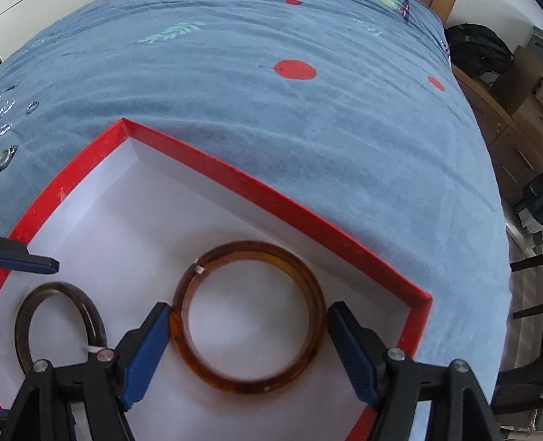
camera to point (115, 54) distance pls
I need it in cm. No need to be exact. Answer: around 22 cm
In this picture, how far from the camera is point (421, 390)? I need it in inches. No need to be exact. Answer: around 2 in
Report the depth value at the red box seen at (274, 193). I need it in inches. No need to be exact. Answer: around 4 in
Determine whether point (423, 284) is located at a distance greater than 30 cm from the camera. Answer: no
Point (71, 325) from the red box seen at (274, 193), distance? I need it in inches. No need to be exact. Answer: around 5 in
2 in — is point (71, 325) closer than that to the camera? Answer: no
